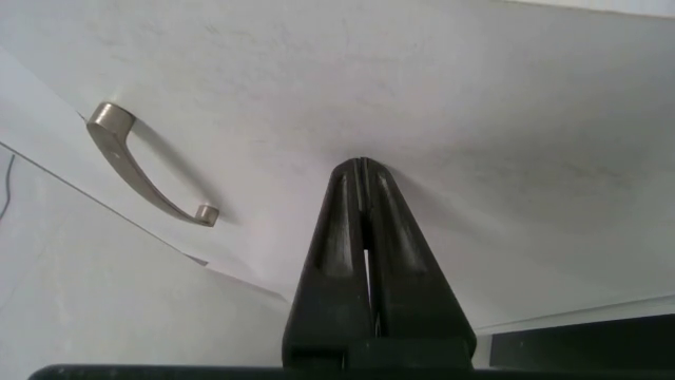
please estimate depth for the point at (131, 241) About 37.7 inches.
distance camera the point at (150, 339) About 32.6 inches.
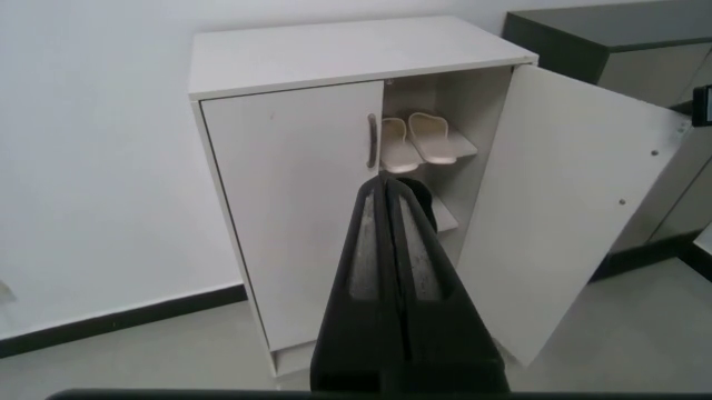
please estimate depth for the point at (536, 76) About 22.3 inches.
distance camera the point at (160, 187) About 31.7 inches.
